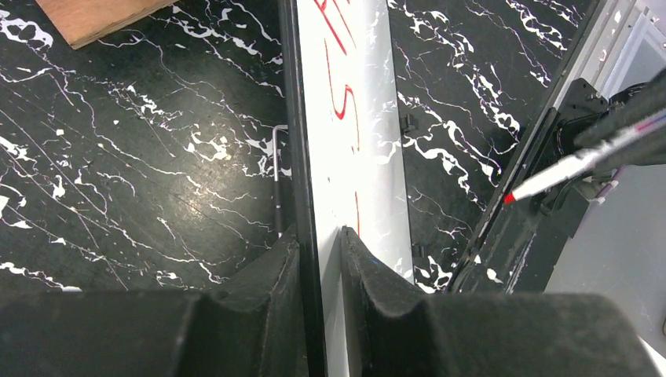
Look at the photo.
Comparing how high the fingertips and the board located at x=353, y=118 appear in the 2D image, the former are lower.
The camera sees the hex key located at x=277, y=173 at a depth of 371 mm.
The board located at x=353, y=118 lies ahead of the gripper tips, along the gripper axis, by 74 mm.
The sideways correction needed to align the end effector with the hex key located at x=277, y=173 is 51 mm left.
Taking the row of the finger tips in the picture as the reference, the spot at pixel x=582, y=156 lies above it.
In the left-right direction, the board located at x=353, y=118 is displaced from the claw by 18 mm right.
